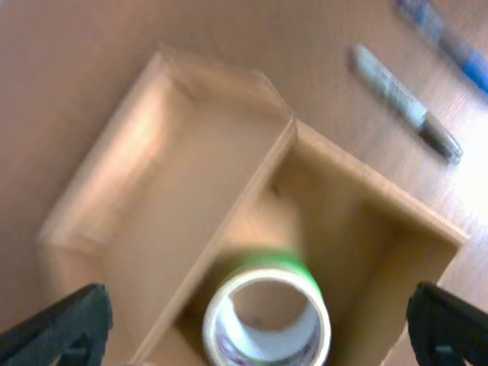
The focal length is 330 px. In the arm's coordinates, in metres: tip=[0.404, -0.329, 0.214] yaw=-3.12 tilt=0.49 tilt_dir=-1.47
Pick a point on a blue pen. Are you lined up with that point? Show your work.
Blue pen: at (484, 70)
Where the gripper would land: (273, 226)
Error right in the picture ~ 0.200 m
Error up in the picture ~ 0.150 m
Picture right, in the arm's axes = (cos(yaw), sin(yaw)) = (cos(-3.12), sin(-3.12)) = (-1.000, -0.022)
Picture up, in the arm's axes = (-sin(yaw), cos(yaw)) = (0.022, -1.000)
Move = error right * picture right + error up * picture up = 0.200 * (-1.000, -0.022) + 0.150 * (0.022, -1.000) = (-0.197, -0.154) m
New position = tip + move = (0.404, -0.329) + (-0.197, -0.154) = (0.207, -0.483) m
Length of the move = sqrt((-0.197)**2 + (-0.154)**2) = 0.250 m
Lined up (within 0.02 m)? 0.250 >= 0.02, so no
